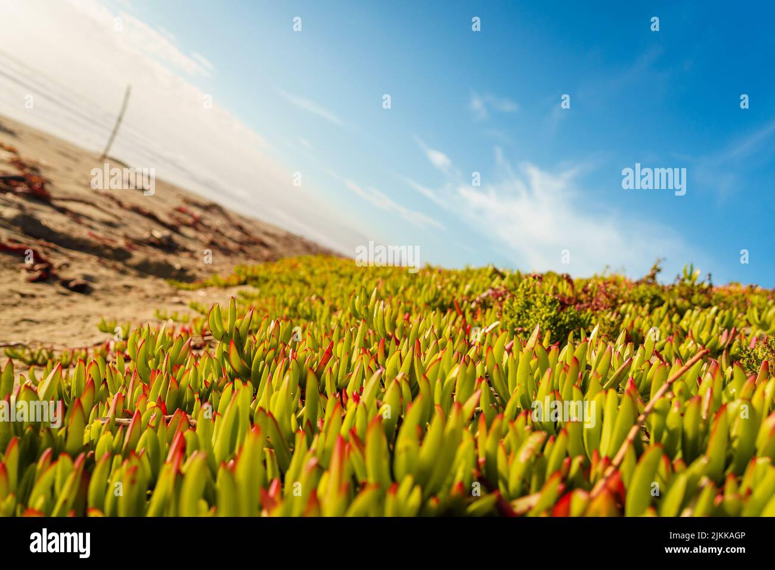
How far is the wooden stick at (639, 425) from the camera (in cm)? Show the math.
Edge pixels: (702, 349), (589, 496)
Actual size ≈ 17.7 cm
Size in pixels = √((702 - 589)² + (496 - 349)²) = 185 px
Focal length ≈ 510 px
Depth = focal length × actual size / size in pixels = 510 × 17.7 / 185 = 48.8 cm
